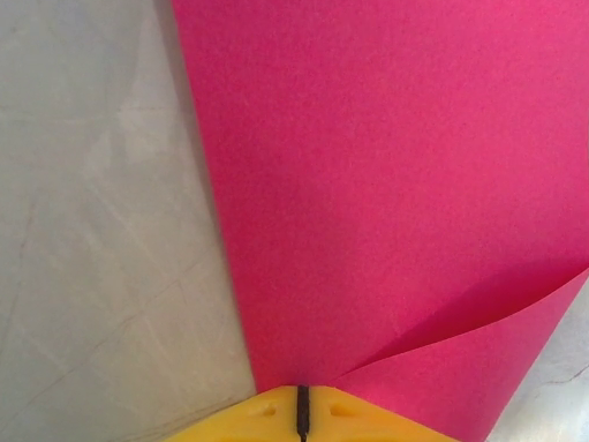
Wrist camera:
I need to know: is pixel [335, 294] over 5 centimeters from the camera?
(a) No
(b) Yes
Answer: (b)
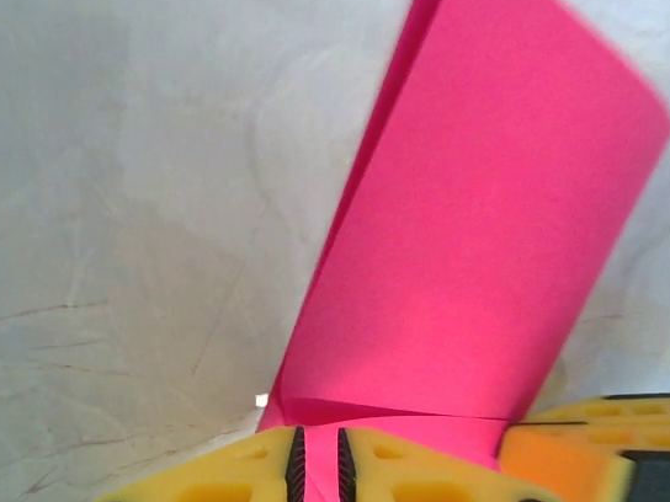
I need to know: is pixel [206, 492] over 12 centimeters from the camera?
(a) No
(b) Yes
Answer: (a)
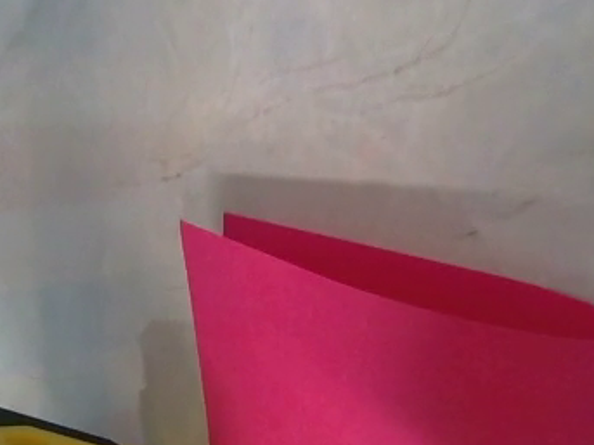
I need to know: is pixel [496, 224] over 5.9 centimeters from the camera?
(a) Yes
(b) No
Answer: (a)
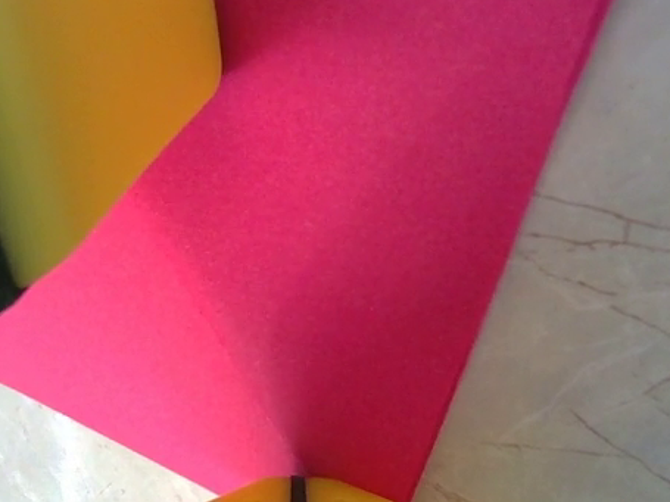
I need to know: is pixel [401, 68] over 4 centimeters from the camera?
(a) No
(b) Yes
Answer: (b)
